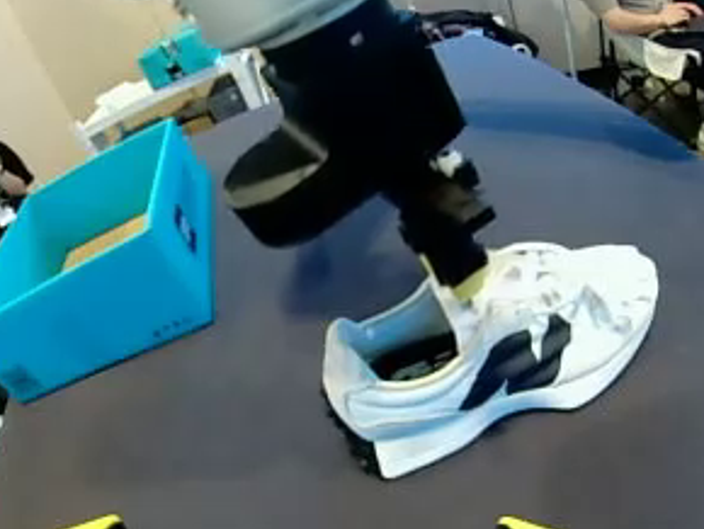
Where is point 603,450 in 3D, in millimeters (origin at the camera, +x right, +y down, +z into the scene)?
(187, 129, 326)

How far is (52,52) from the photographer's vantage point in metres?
2.23

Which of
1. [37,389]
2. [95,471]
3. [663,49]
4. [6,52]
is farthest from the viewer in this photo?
[6,52]

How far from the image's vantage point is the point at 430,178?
0.24 meters

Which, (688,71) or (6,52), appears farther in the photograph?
(6,52)

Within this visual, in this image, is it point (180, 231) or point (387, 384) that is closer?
point (387, 384)

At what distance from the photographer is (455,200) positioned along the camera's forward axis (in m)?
0.23

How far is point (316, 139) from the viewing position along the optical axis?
0.713 feet

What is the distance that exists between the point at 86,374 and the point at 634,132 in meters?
0.79

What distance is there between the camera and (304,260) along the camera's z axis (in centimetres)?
60.2

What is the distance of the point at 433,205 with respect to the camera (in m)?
0.24

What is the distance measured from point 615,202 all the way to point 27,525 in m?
0.73

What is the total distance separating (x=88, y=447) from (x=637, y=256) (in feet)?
1.85

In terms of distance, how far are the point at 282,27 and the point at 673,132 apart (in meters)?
2.31

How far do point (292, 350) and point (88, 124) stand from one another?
1970 mm

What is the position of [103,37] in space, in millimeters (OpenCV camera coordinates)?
(-1225, -1202, 2221)

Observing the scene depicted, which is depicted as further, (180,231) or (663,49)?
(663,49)

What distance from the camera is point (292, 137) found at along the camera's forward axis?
23.8 centimetres

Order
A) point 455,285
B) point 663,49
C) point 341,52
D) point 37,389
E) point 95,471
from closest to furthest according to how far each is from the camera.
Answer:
point 341,52, point 455,285, point 95,471, point 37,389, point 663,49

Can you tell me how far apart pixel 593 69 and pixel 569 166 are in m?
2.12

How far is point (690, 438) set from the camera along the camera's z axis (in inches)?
12.06

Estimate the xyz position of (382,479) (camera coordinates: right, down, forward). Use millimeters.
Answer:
(25, 161, 363)

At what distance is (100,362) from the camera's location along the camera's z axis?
556 millimetres
